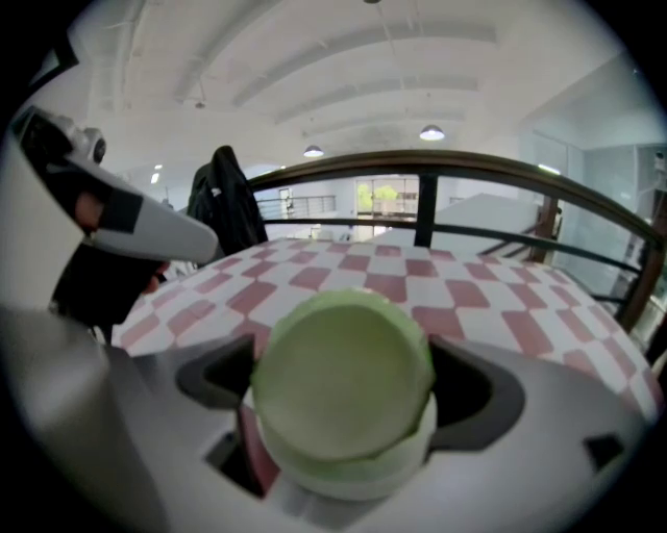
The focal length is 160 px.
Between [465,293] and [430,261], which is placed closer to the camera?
[465,293]

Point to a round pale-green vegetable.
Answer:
(341, 373)

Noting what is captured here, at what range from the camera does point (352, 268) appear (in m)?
0.320

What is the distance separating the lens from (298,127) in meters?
3.891

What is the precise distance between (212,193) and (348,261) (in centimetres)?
50.2

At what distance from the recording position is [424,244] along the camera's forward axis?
0.470 meters

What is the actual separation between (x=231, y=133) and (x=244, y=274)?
15.616 ft

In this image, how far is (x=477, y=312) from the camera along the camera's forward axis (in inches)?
6.54

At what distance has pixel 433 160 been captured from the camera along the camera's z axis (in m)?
0.353

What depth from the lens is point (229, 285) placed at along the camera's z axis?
0.269 m

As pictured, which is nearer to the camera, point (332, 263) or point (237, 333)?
point (237, 333)

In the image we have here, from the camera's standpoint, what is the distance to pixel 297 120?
3.510 m

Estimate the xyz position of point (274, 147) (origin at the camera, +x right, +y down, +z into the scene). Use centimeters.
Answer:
(-195.9, -356.4, 400.9)

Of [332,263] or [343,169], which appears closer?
[332,263]

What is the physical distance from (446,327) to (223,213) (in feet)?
2.103

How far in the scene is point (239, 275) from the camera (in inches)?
12.24

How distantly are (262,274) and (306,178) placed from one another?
1.422 feet

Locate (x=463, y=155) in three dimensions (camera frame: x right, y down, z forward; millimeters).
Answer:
(347, -296, 312)
